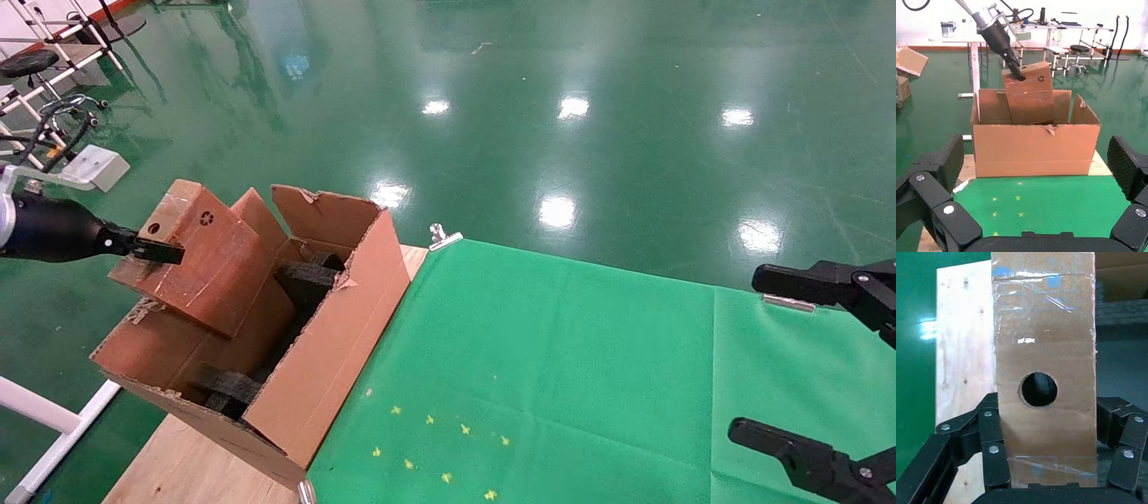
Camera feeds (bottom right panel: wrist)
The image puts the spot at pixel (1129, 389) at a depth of 44.9 cm.
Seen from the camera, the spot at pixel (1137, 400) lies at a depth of 44.6 cm.
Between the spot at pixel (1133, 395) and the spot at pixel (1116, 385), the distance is 3.7 cm.
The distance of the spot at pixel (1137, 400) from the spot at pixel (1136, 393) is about 1.6 cm.
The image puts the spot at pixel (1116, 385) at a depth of 45.3 cm.
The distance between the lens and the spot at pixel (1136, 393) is 44.6 cm.
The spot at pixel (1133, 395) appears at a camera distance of 44.7 cm.
